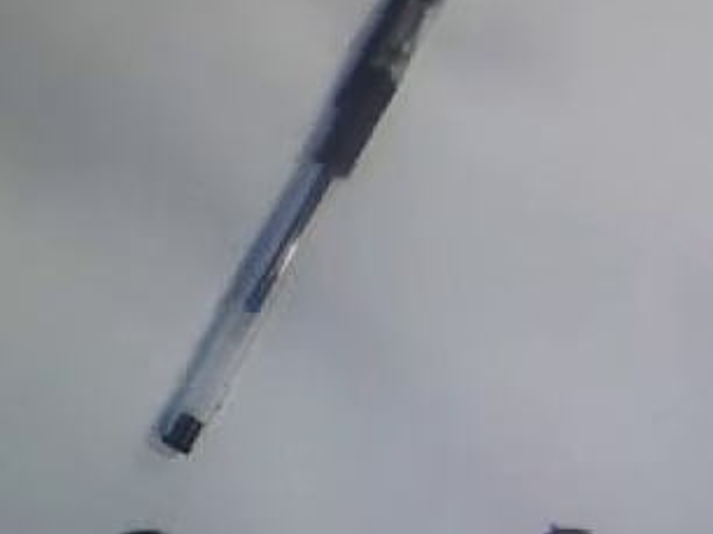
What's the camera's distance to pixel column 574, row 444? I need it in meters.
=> about 0.315 meters
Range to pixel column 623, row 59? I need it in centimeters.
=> about 33.8 centimeters
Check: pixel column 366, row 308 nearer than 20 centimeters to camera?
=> no
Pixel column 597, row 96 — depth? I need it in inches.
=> about 13.1 inches
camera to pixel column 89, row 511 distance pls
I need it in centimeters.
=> about 27.3 centimeters
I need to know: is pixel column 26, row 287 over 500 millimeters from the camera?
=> no
